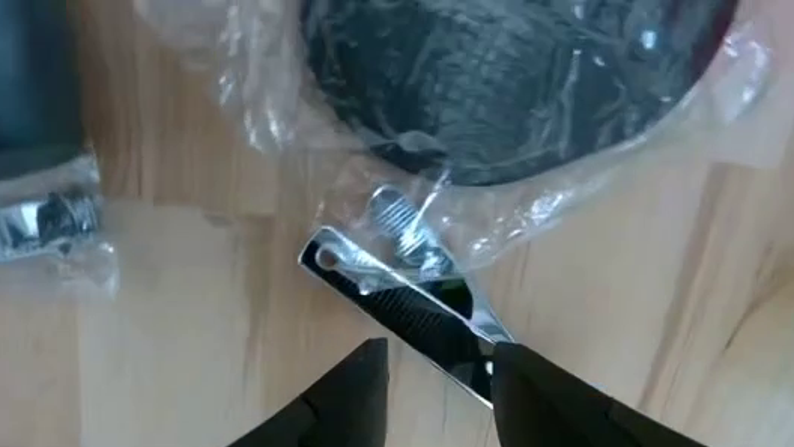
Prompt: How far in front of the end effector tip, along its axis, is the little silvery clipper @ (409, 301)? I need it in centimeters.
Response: 1.8

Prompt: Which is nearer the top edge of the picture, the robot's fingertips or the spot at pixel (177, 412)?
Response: the robot's fingertips

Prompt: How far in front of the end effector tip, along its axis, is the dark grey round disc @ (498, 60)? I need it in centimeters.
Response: 1.8

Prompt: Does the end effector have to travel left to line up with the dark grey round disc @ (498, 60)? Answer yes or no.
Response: no

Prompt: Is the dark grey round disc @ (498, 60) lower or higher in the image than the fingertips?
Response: higher

